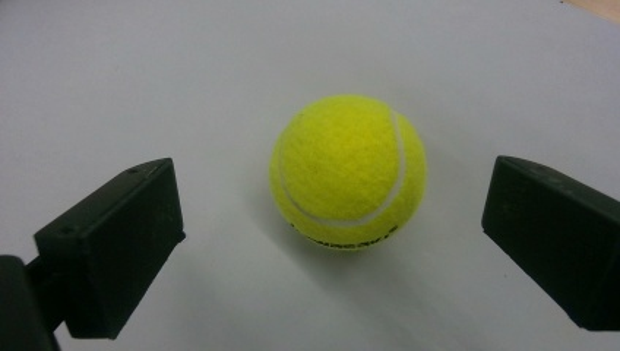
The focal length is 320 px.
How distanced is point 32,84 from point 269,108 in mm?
165

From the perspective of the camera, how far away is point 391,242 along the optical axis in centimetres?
16.2

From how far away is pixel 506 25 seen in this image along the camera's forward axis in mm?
226

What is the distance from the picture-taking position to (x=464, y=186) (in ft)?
0.570

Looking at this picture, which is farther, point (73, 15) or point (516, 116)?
point (73, 15)

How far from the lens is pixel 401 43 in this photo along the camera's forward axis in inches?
8.69

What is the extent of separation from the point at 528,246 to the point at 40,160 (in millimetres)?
244

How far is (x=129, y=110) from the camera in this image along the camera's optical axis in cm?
20.2

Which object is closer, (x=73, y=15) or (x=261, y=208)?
(x=261, y=208)

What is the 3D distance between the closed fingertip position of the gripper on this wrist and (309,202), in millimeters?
10

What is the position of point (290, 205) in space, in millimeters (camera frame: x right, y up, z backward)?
(-7, -12, -124)

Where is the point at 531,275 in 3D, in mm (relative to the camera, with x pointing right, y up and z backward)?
(56, -25, -79)

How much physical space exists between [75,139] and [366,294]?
0.194 m

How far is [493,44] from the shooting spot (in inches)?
8.59

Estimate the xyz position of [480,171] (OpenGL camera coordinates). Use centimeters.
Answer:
(9.6, 0.2, -17.7)

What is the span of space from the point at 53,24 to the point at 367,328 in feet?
0.993

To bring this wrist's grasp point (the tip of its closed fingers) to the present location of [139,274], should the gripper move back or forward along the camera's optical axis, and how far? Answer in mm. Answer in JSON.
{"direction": "back", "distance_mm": 39}

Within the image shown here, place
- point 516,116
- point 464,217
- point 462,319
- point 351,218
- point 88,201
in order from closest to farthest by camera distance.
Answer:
point 88,201
point 351,218
point 462,319
point 464,217
point 516,116

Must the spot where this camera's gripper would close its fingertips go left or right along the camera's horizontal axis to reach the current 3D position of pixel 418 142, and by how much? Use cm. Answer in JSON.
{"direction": "right", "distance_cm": 3.5}

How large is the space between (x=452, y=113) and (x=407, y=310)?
0.390 ft

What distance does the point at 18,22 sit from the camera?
0.241 m

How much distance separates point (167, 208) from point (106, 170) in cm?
12.7

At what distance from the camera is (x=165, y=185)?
3.37 inches

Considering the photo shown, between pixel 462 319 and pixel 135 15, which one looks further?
pixel 135 15

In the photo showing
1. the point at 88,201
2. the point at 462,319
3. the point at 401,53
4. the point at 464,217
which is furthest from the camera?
the point at 401,53

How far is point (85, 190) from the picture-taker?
7.05 inches

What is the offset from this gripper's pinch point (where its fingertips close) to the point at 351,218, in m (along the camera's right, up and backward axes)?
(0.006, -0.009, -0.002)
